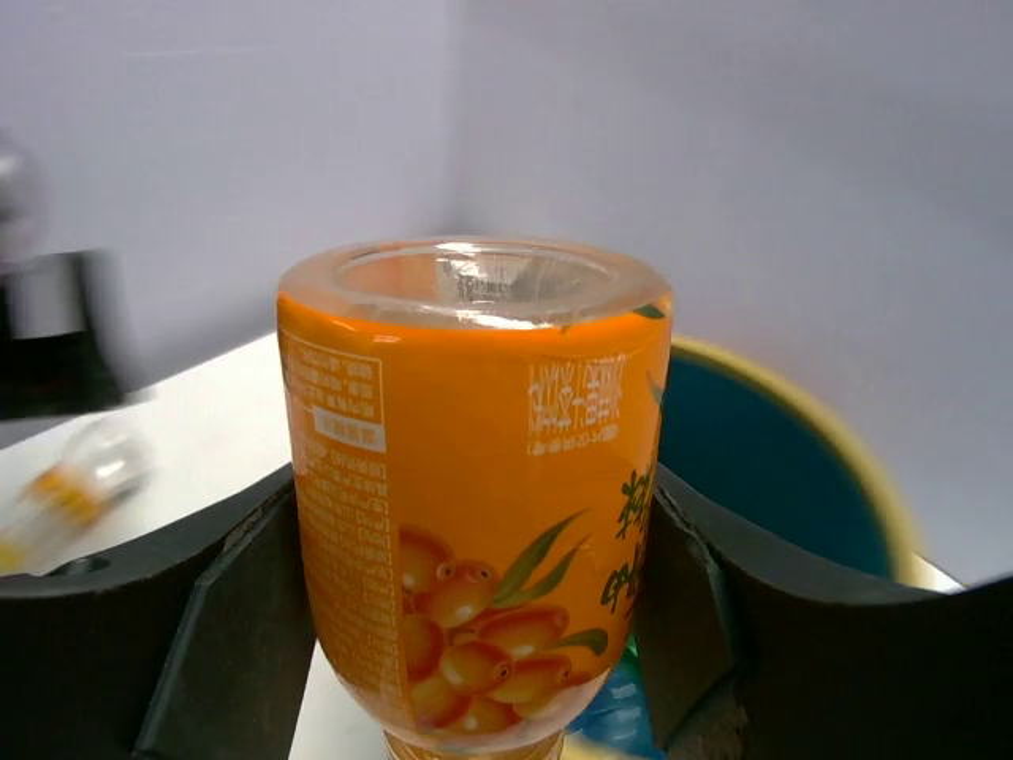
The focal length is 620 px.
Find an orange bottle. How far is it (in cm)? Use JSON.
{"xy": [477, 379], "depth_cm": 7.9}
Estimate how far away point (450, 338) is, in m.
0.078
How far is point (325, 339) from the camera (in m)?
0.082
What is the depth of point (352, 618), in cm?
9.7
